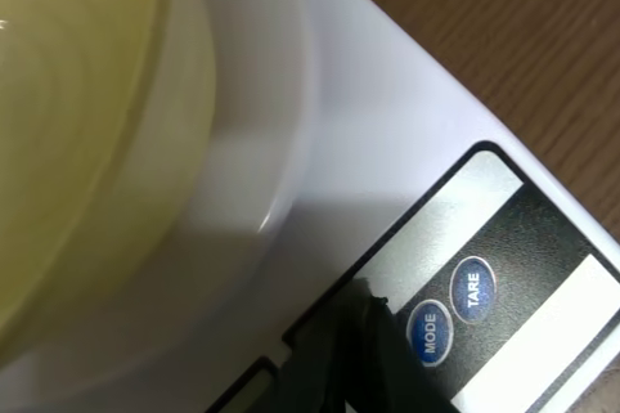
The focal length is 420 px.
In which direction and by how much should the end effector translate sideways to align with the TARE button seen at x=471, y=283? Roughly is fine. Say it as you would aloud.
Right three centimetres
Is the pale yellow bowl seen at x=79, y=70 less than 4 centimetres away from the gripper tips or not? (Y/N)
N
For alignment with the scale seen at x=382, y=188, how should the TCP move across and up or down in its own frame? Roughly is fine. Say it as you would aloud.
Right one centimetre, up three centimetres
